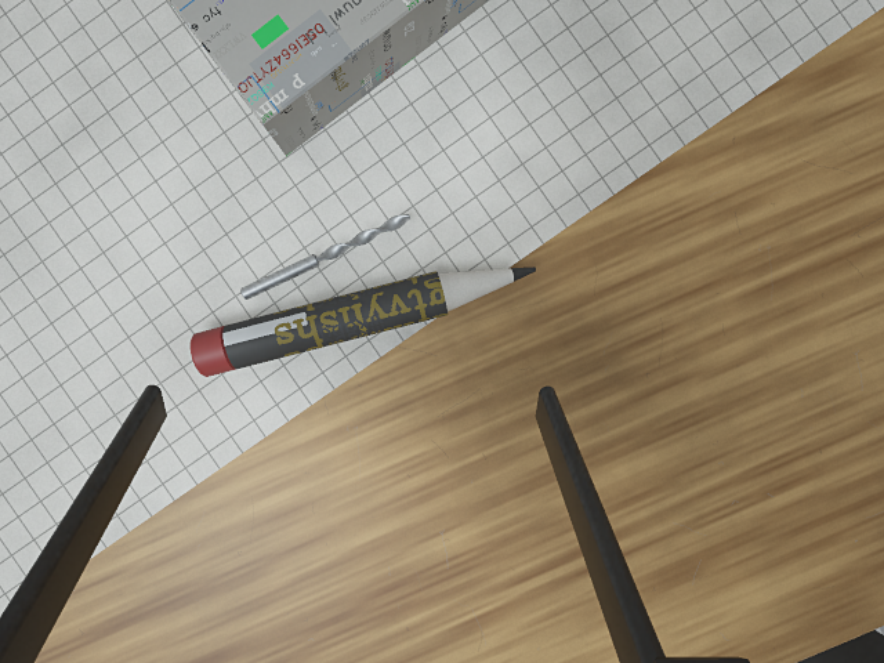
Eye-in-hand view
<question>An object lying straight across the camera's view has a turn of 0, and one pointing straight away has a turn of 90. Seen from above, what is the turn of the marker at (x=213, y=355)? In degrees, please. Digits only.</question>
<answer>14</answer>
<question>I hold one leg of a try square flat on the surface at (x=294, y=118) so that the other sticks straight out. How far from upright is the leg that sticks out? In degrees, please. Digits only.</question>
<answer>90</answer>
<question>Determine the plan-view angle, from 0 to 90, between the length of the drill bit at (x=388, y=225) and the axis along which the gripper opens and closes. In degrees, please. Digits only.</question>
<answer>25</answer>
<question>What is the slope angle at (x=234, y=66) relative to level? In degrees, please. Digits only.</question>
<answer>1</answer>
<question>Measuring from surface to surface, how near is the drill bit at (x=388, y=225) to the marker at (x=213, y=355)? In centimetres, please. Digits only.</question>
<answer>1</answer>
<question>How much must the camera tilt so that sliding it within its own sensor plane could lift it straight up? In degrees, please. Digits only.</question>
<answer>87</answer>
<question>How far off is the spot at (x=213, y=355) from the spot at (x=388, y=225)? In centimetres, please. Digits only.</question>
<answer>8</answer>
